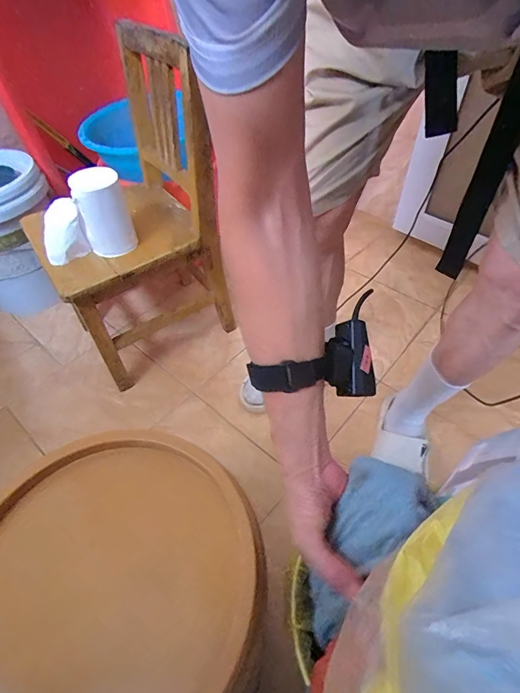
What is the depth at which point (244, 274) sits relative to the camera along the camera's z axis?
0.964 ft

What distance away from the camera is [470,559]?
175 millimetres

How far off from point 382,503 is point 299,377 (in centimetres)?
13.3

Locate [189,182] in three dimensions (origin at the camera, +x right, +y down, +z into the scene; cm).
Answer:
(-12.9, -30.0, 69.4)

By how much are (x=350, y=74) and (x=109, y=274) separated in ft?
1.574

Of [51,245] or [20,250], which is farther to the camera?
[20,250]

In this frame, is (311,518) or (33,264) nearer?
(311,518)

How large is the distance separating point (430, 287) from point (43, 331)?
1.112m

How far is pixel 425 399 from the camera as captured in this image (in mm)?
695

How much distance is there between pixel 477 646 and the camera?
0.142 m

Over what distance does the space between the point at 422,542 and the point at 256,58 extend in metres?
0.305

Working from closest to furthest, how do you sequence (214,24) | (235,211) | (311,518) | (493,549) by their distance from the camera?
(493,549) → (214,24) → (235,211) → (311,518)

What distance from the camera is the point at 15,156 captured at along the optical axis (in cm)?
94.9

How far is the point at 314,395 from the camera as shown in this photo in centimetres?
33.6

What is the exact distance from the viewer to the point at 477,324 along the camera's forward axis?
19.53 inches

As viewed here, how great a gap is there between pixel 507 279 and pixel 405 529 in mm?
296

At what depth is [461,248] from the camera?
47.9cm

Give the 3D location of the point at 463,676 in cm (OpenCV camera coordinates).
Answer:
(7.5, 12.2, 14.0)

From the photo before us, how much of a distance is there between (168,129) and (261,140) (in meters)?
0.563

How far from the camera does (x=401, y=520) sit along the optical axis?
320mm

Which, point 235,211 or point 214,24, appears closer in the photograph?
point 214,24

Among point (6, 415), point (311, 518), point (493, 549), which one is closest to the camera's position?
point (493, 549)

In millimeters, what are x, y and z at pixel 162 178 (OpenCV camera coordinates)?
(-228, -391, 881)
